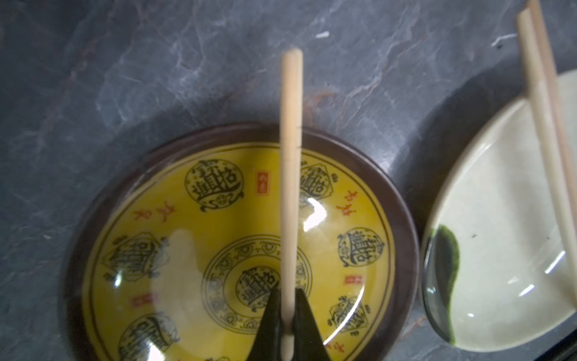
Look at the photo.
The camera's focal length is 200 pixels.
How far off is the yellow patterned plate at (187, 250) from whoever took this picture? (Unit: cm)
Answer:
Depth: 8.8 centimeters.
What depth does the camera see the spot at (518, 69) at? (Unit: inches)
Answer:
About 4.0 inches from the camera.
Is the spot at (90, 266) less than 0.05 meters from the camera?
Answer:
no
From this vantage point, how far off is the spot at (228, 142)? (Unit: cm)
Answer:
The camera is 7.0 centimeters from the spot at (228, 142).
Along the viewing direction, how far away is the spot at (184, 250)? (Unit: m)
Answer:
Close to 0.088 meters.
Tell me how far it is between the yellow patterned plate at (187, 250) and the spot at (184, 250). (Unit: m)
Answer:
About 0.001 meters apart.
